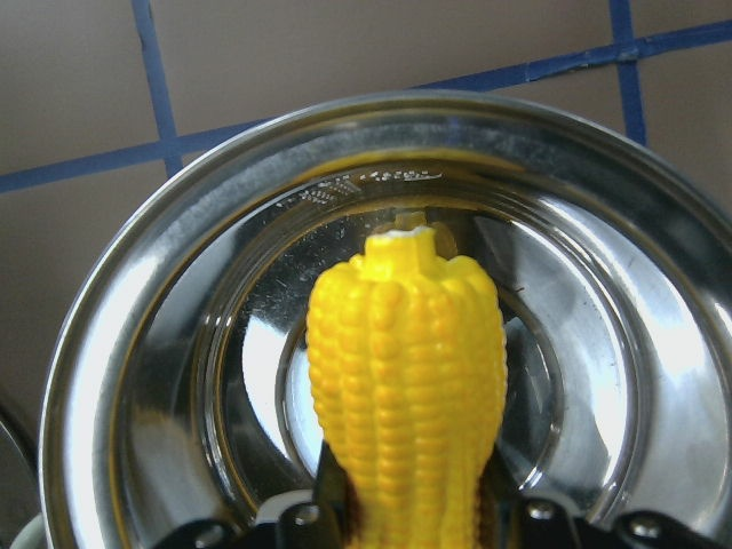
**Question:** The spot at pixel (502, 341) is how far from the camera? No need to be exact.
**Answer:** 14 centimeters, roughly.

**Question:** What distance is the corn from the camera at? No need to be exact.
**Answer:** Looks like 12 centimeters.

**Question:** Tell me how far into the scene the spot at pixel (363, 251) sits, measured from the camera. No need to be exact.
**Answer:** It's 22 centimeters away.

